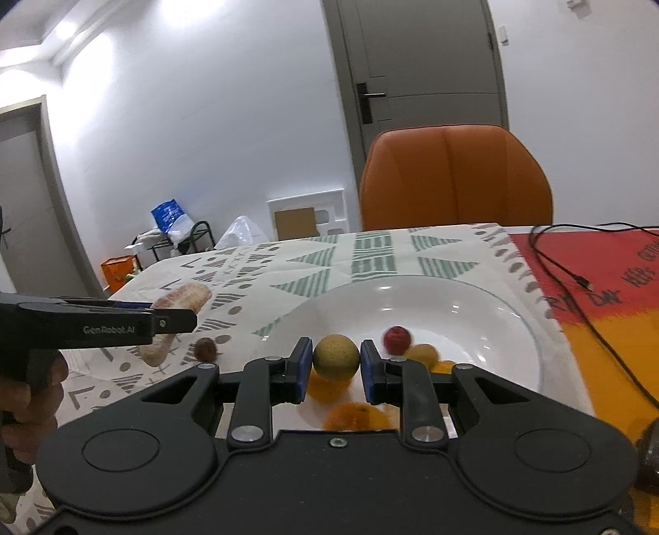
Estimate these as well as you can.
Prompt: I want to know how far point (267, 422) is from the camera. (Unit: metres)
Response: Depth: 0.061m.

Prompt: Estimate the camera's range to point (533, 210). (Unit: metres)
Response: 0.618m or so.

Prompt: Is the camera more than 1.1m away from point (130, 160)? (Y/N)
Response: Y

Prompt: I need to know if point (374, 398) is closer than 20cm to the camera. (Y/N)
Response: Y

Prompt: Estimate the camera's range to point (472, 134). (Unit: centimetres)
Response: The camera is 67.2cm from point (472, 134).

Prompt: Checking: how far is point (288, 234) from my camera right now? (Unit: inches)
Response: It's about 71.4in away.

